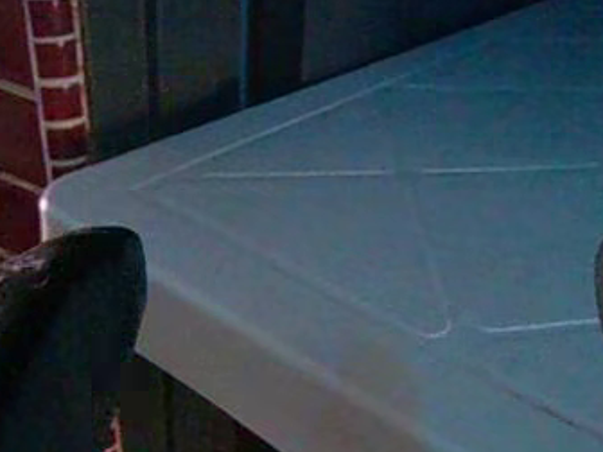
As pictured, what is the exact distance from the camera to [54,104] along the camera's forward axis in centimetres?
29.1

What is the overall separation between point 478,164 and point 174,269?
14.4 centimetres

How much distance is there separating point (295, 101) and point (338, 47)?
0.243 ft

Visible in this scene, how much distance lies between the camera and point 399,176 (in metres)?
0.29

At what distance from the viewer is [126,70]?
11.73 inches

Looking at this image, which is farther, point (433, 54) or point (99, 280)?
point (433, 54)

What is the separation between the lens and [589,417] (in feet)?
0.60

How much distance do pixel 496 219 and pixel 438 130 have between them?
0.266ft

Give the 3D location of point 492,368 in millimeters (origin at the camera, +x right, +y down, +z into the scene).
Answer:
(52, 39, 196)

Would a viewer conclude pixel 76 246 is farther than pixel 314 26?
No

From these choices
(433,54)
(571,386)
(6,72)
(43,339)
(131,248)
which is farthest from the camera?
(433,54)

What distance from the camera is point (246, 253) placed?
0.779 ft

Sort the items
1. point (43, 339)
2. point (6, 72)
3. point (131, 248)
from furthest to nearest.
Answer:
point (6, 72)
point (131, 248)
point (43, 339)

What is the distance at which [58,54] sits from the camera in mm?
281

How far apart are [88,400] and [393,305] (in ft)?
0.48

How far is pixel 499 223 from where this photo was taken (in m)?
0.26

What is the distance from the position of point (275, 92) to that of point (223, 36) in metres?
0.05

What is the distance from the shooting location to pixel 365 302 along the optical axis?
0.22 metres

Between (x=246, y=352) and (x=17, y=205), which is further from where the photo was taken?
(x=17, y=205)

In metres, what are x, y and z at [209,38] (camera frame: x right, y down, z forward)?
(-0.041, -0.083, 0.326)

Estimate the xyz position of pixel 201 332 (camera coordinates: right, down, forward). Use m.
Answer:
(-0.029, 0.032, 0.218)

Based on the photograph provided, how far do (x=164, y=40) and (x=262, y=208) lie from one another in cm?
9.4

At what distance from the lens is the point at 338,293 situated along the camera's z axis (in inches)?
8.71
